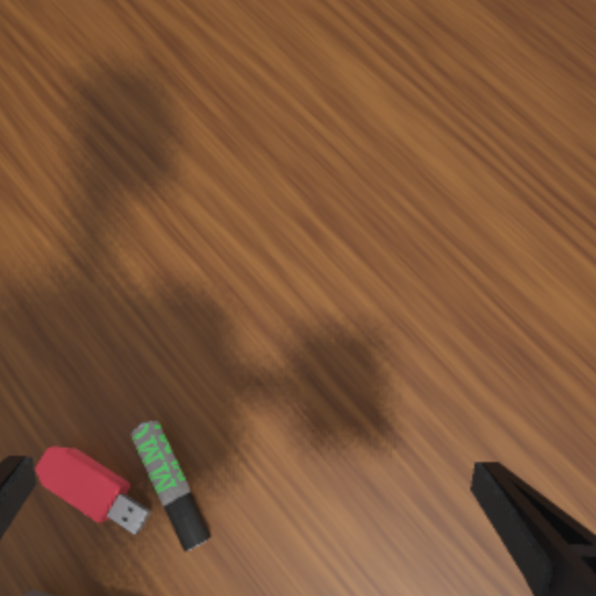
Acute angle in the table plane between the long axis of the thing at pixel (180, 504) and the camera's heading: 29°
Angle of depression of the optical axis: 75°
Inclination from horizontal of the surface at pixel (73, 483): 0°
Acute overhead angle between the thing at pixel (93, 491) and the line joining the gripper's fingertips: 29°
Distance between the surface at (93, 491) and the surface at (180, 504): 0.03 meters
